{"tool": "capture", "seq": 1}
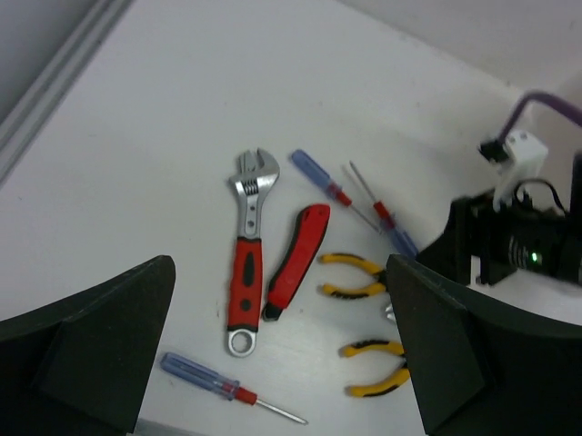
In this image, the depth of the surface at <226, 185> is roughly 44.4 cm.
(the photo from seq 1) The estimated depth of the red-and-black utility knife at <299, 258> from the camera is 41.6 cm.
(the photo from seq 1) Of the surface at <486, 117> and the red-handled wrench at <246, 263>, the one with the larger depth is the surface at <486, 117>.
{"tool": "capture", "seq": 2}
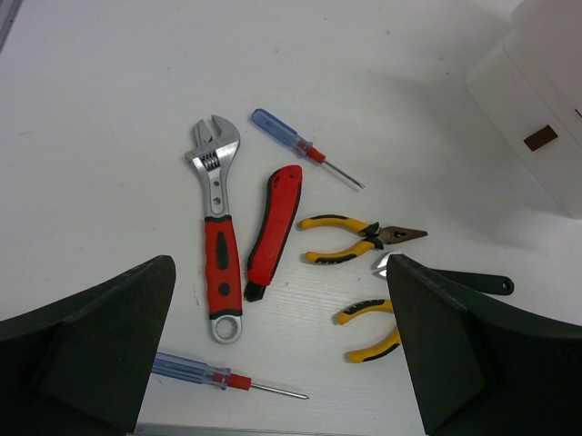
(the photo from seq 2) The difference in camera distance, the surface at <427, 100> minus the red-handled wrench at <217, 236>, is 13.2 cm.
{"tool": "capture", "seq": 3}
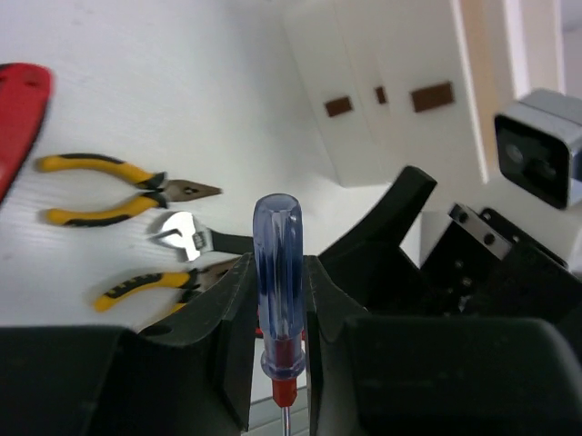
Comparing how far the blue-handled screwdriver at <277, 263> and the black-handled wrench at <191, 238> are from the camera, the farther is the black-handled wrench.
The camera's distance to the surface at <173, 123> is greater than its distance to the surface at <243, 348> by 22.7 cm.
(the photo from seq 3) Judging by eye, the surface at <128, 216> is 29.1 cm from the camera.
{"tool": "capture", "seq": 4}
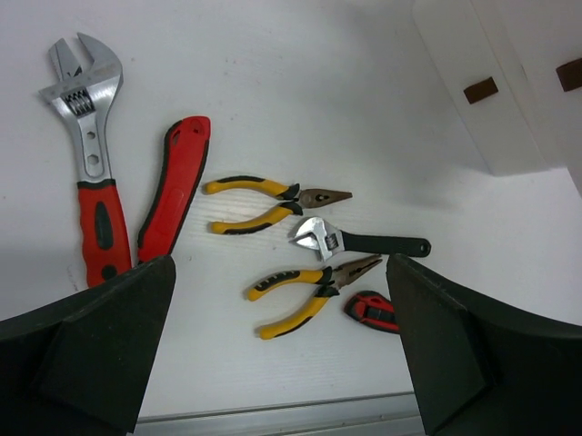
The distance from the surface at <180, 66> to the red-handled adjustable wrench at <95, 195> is 14.4 cm.
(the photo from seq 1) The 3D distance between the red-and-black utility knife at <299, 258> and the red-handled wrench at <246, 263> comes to 6.1 cm.
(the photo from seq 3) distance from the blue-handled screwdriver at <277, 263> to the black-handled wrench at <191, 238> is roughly 22.8 cm
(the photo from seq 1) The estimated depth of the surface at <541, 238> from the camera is 30.4 cm.
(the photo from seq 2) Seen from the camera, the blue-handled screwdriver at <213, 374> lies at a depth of 33.8 cm.
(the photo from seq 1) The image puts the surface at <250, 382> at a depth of 37.4 cm.
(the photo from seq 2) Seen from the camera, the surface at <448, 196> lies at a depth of 46.8 cm.
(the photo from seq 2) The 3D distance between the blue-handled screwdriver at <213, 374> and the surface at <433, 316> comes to 29.0 cm.
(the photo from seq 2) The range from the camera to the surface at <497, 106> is 50.2 cm.
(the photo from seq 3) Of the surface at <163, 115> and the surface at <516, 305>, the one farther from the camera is the surface at <163, 115>.
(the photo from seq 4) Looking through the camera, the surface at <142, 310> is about 11.9 cm away.
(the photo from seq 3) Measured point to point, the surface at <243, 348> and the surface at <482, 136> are 32.1 cm apart.
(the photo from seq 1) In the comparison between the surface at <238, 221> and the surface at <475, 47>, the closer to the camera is the surface at <238, 221>.
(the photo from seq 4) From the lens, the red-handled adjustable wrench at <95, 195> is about 29.3 cm away.
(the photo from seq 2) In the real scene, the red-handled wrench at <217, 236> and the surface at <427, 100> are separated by 35.7 cm, point to point.
